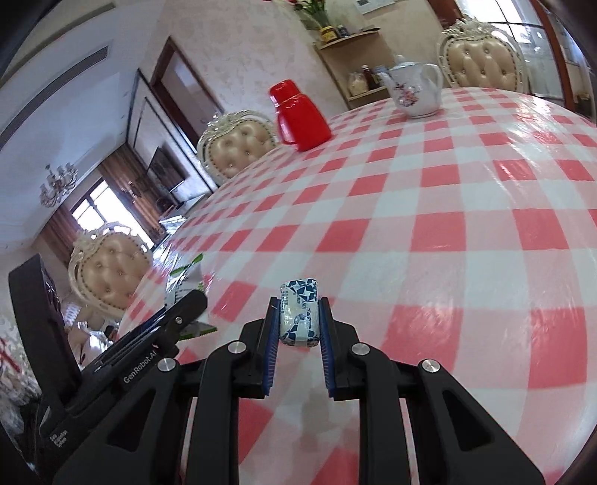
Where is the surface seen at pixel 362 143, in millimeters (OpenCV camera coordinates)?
(147, -243, 479)

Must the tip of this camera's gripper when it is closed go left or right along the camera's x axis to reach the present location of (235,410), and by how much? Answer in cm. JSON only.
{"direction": "left", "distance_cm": 1.9}

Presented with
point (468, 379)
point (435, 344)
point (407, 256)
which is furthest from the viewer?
point (407, 256)

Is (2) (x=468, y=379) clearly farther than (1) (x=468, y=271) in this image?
No

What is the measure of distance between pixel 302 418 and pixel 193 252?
17.67 inches

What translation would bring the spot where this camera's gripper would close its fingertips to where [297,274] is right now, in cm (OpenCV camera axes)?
(-0.3, -0.8, 12.5)

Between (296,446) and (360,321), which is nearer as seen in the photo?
(296,446)

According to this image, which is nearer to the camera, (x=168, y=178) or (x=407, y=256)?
(x=407, y=256)

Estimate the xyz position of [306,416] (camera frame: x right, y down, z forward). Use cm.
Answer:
(0.5, 11.7, 13.0)

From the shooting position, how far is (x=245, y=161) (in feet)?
4.305

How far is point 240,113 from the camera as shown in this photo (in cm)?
128.8

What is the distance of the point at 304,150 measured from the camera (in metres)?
0.665

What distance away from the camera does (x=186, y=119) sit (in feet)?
7.224

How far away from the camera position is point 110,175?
11.970 feet

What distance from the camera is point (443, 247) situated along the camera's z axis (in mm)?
177

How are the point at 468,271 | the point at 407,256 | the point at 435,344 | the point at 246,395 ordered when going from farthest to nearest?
the point at 407,256 > the point at 468,271 > the point at 435,344 > the point at 246,395

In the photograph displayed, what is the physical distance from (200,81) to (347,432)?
222.3 cm

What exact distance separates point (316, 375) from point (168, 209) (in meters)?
5.097

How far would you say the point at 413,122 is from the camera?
0.442 metres

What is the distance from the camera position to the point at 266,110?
1417mm

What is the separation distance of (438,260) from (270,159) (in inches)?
31.38

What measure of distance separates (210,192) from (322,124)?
8.937 ft

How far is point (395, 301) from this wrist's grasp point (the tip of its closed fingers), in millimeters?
84

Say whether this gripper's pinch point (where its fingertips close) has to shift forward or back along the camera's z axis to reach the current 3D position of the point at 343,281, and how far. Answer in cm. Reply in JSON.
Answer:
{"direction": "forward", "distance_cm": 8.3}

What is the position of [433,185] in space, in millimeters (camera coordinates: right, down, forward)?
(168, -78, 244)

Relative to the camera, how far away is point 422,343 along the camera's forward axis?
0.428 ft

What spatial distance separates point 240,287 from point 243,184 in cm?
52.8
